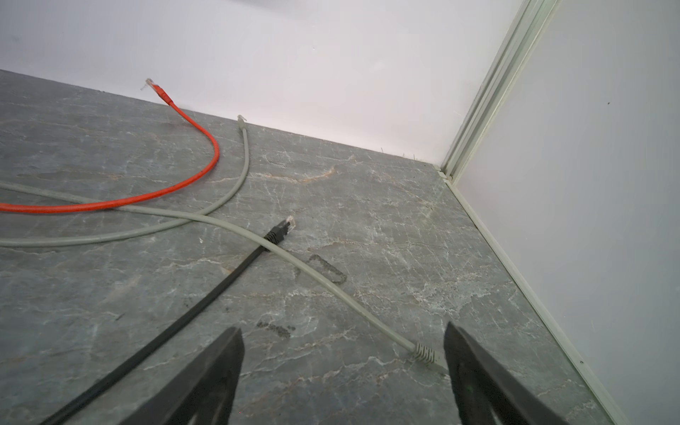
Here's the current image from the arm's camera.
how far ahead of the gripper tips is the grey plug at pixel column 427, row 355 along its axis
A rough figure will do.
Approximately 5 cm.
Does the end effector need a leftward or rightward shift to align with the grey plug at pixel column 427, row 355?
For the grey plug at pixel column 427, row 355, it's right.
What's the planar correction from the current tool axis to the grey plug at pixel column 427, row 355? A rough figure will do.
Go 6 cm to the right and 9 cm down.
